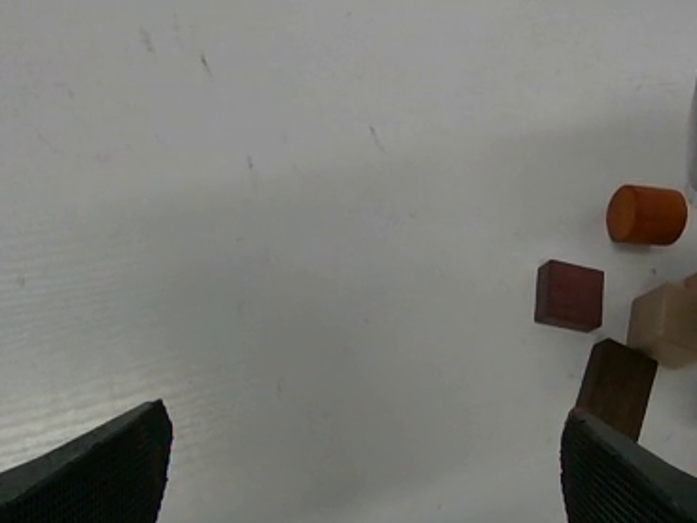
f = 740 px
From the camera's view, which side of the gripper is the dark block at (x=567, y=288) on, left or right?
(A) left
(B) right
B
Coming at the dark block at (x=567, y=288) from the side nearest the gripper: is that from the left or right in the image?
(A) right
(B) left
B
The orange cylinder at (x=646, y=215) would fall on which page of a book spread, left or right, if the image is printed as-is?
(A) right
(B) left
A
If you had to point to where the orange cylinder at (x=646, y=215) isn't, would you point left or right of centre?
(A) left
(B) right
A
